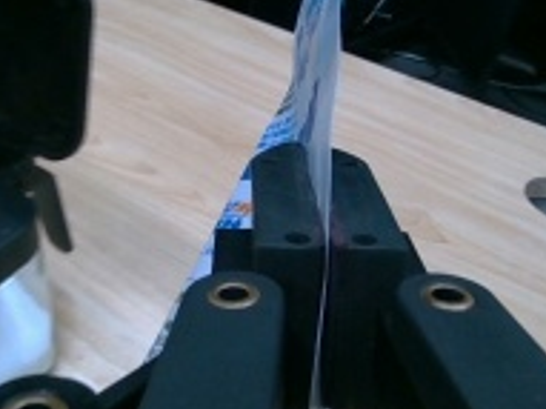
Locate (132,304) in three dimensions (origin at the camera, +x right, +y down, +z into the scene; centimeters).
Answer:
(-6.6, 4.7, 29.4)

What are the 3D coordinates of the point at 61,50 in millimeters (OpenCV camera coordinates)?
(-71, -52, 205)

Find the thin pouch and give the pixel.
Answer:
[335,21]

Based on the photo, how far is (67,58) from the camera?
205 mm

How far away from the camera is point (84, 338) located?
0.906ft

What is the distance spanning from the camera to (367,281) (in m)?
0.079

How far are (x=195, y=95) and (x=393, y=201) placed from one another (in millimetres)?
169

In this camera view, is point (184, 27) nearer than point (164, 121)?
No

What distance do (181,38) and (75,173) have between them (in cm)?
20.5

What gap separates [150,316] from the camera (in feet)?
0.952

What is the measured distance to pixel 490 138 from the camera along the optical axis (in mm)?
444

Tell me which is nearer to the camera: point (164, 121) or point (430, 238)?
point (430, 238)

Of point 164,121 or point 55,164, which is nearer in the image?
point 55,164

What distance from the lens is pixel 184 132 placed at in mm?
414

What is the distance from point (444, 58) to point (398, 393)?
176.8 centimetres

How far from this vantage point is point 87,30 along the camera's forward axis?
0.650 feet

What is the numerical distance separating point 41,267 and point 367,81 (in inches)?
13.05

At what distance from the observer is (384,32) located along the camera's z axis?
73.88 inches
